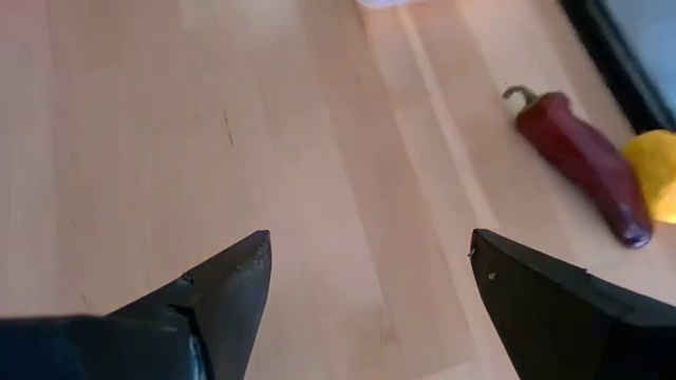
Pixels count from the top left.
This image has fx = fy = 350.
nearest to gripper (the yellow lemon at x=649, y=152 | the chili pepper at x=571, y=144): chili pepper
